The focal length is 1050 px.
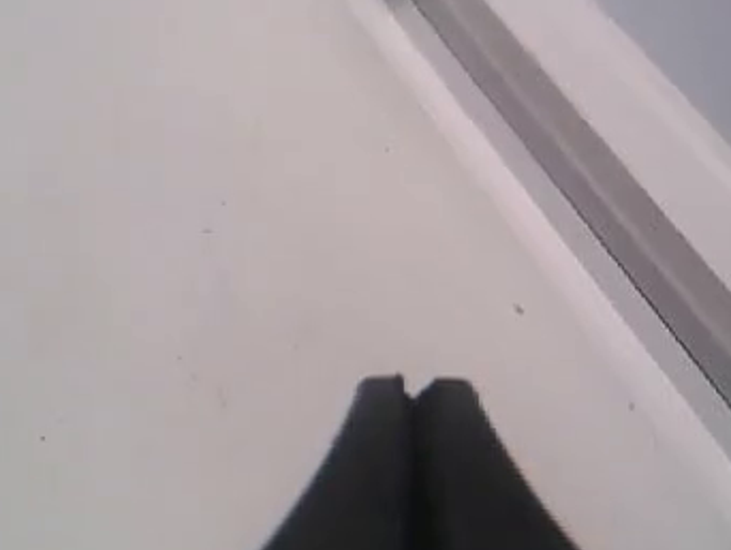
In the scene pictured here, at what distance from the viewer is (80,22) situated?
1.799ft

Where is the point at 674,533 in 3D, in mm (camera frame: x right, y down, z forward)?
(112, 93, 390)

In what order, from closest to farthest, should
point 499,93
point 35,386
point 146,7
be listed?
point 499,93 < point 35,386 < point 146,7

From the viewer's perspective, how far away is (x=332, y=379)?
0.440 meters

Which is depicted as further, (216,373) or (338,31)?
(338,31)

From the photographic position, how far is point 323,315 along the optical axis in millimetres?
453

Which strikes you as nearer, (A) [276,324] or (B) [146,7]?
(A) [276,324]

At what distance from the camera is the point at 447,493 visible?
92 mm

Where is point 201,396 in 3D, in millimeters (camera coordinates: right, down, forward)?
(-68, 50, 448)

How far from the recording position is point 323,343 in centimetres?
44.8

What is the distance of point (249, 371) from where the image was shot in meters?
0.449

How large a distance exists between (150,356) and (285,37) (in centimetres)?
17.2

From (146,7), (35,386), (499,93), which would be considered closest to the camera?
(499,93)

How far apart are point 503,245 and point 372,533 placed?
0.371 meters

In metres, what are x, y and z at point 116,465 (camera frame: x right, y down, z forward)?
(-0.101, 0.077, 0.443)

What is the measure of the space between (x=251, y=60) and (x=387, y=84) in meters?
0.072

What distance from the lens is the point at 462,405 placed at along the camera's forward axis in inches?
4.24

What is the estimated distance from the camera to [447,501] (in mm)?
91

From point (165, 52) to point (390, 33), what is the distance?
13.9 centimetres

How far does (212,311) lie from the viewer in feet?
1.521

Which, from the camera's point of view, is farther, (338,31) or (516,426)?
(338,31)

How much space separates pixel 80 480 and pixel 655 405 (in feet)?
0.757

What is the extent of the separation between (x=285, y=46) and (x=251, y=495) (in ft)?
0.721
